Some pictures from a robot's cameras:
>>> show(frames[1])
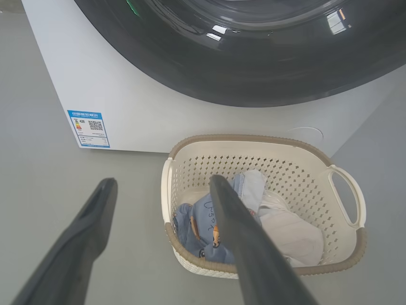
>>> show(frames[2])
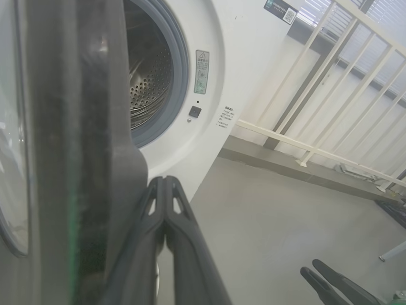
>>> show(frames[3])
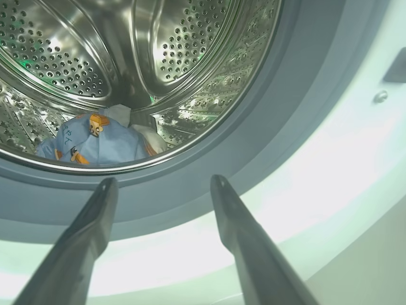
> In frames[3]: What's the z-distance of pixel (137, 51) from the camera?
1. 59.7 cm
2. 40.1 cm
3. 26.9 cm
2
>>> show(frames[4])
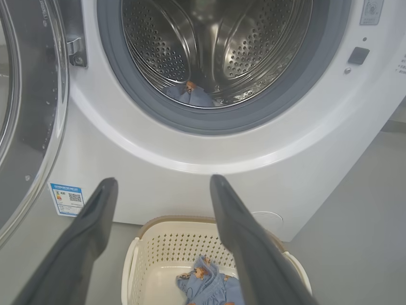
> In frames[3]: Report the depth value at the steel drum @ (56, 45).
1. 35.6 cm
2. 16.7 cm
1
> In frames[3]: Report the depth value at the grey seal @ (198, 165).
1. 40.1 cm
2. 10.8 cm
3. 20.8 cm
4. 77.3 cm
3
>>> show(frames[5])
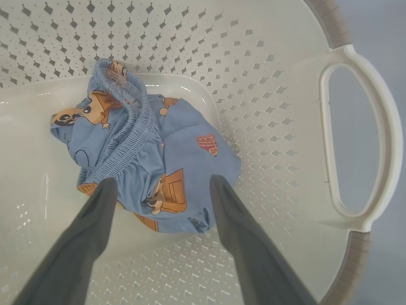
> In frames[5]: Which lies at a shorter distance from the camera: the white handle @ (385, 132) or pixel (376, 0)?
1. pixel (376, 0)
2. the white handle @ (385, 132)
2
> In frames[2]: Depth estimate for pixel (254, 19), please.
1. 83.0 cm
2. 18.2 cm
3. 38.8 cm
3
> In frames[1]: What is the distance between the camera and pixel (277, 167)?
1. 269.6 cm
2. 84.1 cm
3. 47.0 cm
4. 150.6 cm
3
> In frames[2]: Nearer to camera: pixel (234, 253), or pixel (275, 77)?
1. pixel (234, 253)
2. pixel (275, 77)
1
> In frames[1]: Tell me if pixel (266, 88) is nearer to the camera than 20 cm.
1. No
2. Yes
1
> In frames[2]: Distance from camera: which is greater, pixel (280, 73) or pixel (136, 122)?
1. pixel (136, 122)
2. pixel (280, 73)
2
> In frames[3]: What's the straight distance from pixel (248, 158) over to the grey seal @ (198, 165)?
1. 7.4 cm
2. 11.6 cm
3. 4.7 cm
3
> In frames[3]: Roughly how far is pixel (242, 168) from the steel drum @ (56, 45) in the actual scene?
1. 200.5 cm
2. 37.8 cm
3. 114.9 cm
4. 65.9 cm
2
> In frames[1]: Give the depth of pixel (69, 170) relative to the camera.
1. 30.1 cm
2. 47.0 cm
2
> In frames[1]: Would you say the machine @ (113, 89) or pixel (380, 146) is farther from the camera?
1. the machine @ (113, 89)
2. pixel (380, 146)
2
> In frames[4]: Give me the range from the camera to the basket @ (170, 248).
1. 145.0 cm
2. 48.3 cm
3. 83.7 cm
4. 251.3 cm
2
